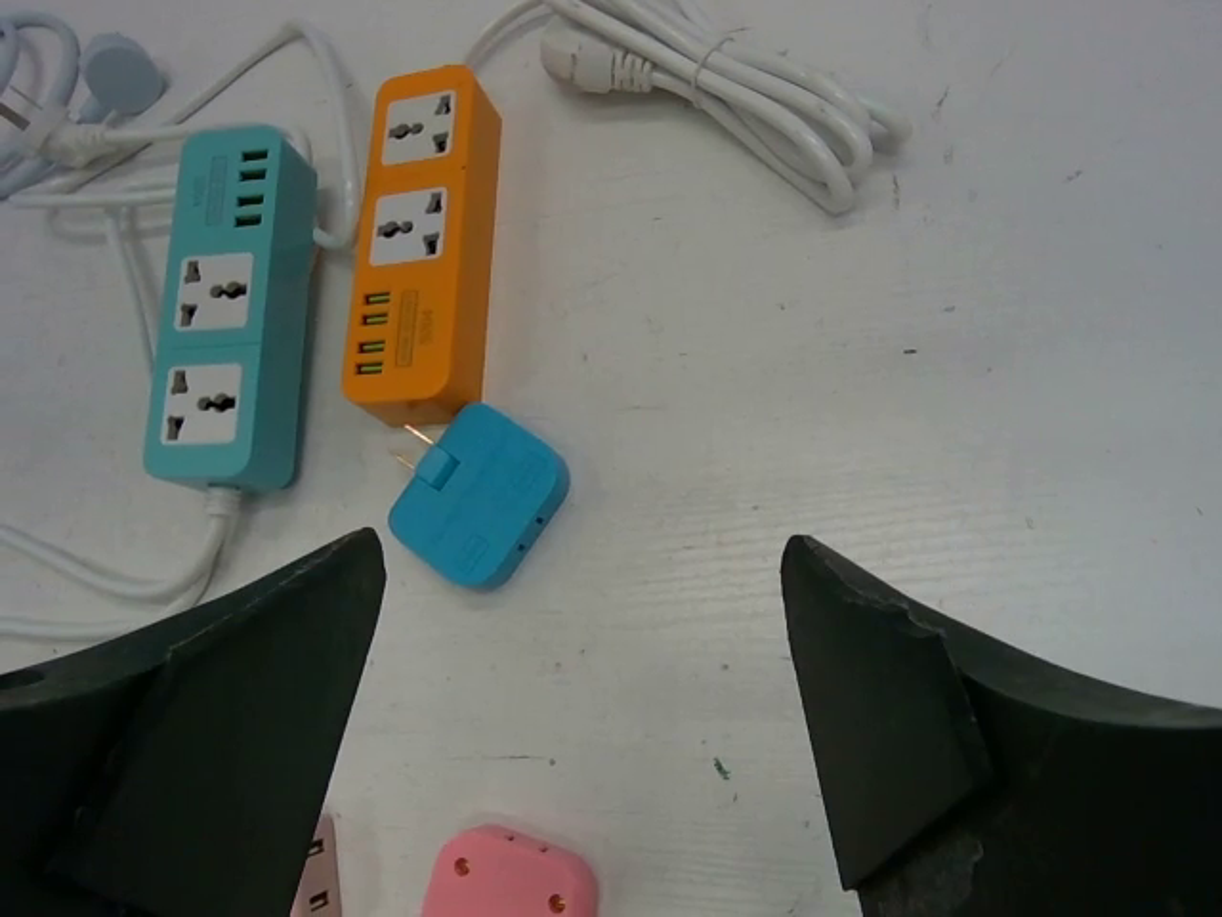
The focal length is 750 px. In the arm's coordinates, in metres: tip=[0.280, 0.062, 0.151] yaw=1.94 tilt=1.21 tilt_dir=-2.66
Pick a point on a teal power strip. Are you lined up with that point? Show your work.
Teal power strip: at (235, 304)
Where the gripper would land if lowered vertically: (693, 623)
Offset right in the image ≈ -0.181 m
Offset up in the image ≈ 0.128 m
Image right, in the arm's axes = (cos(yaw), sin(yaw)) = (cos(1.94), sin(1.94)) = (-0.361, 0.933)
Image up, in the arm's axes = (-sin(yaw), cos(yaw)) = (-0.933, -0.361)
Move = offset right × image right + offset up × image up = -0.181 × (-0.361, 0.933) + 0.128 × (-0.933, -0.361) = (-0.054, -0.215) m
Target = tip + move = (0.280, 0.062) + (-0.054, -0.215) = (0.226, -0.153) m
Length of the move = √((-0.054)² + (-0.215)²) = 0.222 m
Lined up (within 0.02 m)? 0.222 ≥ 0.02, so no
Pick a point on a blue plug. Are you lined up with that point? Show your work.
Blue plug: at (489, 486)
Where the gripper would land if lowered vertically: (693, 623)
Offset right in the image ≈ -0.074 m
Offset up in the image ≈ 0.051 m
Image right, in the arm's axes = (cos(yaw), sin(yaw)) = (cos(1.94), sin(1.94)) = (-0.361, 0.933)
Image up, in the arm's axes = (-sin(yaw), cos(yaw)) = (-0.933, -0.361)
Move = offset right × image right + offset up × image up = -0.074 × (-0.361, 0.933) + 0.051 × (-0.933, -0.361) = (-0.021, -0.087) m
Target = tip + move = (0.280, 0.062) + (-0.021, -0.087) = (0.259, -0.025) m
Length of the move = √((-0.021)² + (-0.087)²) = 0.089 m
Lined up (within 0.02 m)? 0.089 ≥ 0.02, so no
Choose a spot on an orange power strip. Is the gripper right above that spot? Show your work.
Orange power strip: at (417, 325)
Where the gripper would land if lowered vertically: (693, 623)
Offset right in the image ≈ -0.103 m
Offset up in the image ≈ 0.115 m
Image right, in the arm's axes = (cos(yaw), sin(yaw)) = (cos(1.94), sin(1.94)) = (-0.361, 0.933)
Image up, in the arm's axes = (-sin(yaw), cos(yaw)) = (-0.933, -0.361)
Move = offset right × image right + offset up × image up = -0.103 × (-0.361, 0.933) + 0.115 × (-0.933, -0.361) = (-0.070, -0.138) m
Target = tip + move = (0.280, 0.062) + (-0.070, -0.138) = (0.210, -0.076) m
Length of the move = √((-0.070)² + (-0.138)²) = 0.155 m
Lined up (within 0.02 m)? 0.155 ≥ 0.02, so no
